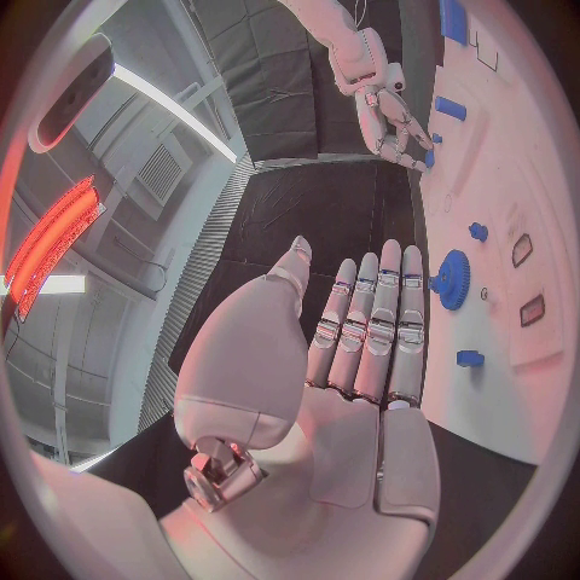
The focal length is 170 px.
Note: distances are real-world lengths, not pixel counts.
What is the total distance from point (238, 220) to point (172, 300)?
2.886 feet

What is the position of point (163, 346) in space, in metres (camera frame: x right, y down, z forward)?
(-1.139, 0.385, 1.151)

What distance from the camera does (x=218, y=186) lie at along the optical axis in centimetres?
165.0

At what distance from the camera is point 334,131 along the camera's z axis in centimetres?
91.1

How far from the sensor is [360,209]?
0.85m

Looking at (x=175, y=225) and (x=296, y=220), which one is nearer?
(x=296, y=220)

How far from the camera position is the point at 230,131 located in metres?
2.07

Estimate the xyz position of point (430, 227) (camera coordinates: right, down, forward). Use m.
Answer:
(0.246, -0.091, 0.225)

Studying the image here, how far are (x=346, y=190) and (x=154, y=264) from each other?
7.424 feet

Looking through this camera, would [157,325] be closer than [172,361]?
No

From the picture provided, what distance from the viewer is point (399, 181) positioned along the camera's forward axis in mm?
805

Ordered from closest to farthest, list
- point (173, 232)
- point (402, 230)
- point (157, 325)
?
point (402, 230), point (157, 325), point (173, 232)

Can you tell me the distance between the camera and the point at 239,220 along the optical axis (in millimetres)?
1274

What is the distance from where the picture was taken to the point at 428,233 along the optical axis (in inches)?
9.18

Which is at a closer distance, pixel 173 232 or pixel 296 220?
pixel 296 220

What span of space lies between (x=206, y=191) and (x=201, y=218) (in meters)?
0.39

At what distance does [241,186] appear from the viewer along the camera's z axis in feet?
4.72

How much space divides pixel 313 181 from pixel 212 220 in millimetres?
1039

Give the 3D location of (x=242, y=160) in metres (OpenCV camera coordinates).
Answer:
(-0.592, -1.223, 1.627)

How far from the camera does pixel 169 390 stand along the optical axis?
3.169 feet

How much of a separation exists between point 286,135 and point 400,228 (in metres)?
0.94

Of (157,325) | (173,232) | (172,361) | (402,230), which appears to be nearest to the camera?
(402,230)

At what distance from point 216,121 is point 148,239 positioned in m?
1.73
